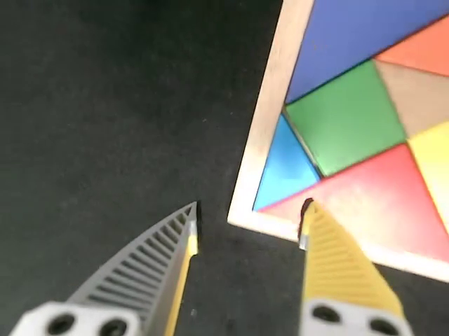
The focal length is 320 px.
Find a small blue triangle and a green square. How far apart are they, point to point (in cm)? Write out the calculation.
Small blue triangle: at (290, 173), depth ≈ 14.0 cm
Green square: at (346, 122), depth ≈ 12.7 cm
Offset across the image ≈ 2.8 cm
Depth offset = 14.0 - 12.7 = 1.3 cm
Distance = √(offset across the image² + depth offset²) = √(2.8² + 1.3²) = 3.1 cm
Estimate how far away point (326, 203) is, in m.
0.142
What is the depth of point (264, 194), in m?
0.147
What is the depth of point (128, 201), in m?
0.168
